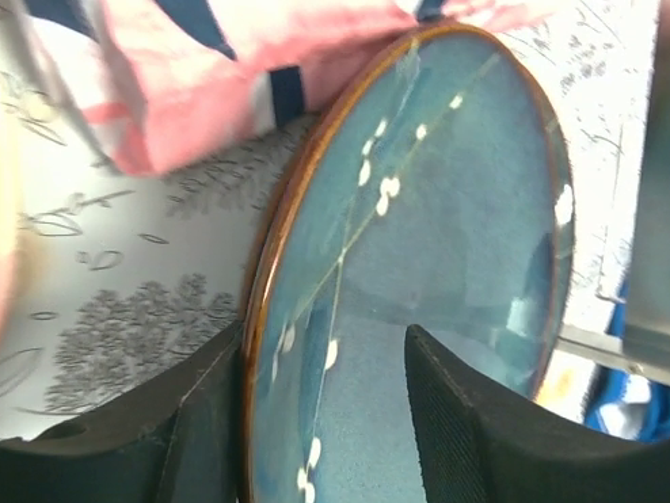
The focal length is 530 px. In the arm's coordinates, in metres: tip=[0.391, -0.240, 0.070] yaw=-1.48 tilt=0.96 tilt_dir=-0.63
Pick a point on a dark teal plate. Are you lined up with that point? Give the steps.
Dark teal plate: pixel (422, 214)
Spot straight below the gripper: (302, 326)
Offset right in the picture ≈ 0.067 m
Offset up in the picture ≈ 0.027 m
Picture right, in the arm's axes = (cos(yaw), sin(yaw)) = (cos(-1.48), sin(-1.48)) = (0.091, -0.996)
Picture up, in the arm's axes = (-sin(yaw), cos(yaw)) = (0.996, 0.091)
Move = offset right × picture right + offset up × picture up = 0.067 × (0.091, -0.996) + 0.027 × (0.996, 0.091) = (0.033, -0.064) m
Target = tip + move = (0.391, -0.240) + (0.033, -0.064) = (0.424, -0.304) m
Length of the move = √(0.033² + (-0.064)²) = 0.072 m
Lined up (within 0.02 m)? 0.072 ≥ 0.02, so no
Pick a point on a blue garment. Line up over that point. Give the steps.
Blue garment: pixel (631, 407)
Spot straight below the gripper: (302, 326)
Offset right in the picture ≈ 0.357 m
Offset up in the picture ≈ -0.151 m
Picture right, in the arm's axes = (cos(yaw), sin(yaw)) = (cos(-1.48), sin(-1.48)) = (0.091, -0.996)
Picture up, in the arm's axes = (-sin(yaw), cos(yaw)) = (0.996, 0.091)
Move = offset right × picture right + offset up × picture up = 0.357 × (0.091, -0.996) + (-0.151) × (0.996, 0.091) = (-0.118, -0.369) m
Target = tip + move = (0.391, -0.240) + (-0.118, -0.369) = (0.273, -0.609) m
Length of the move = √((-0.118)² + (-0.369)²) = 0.387 m
Already lined up (within 0.02 m)? 0.387 ≥ 0.02, so no
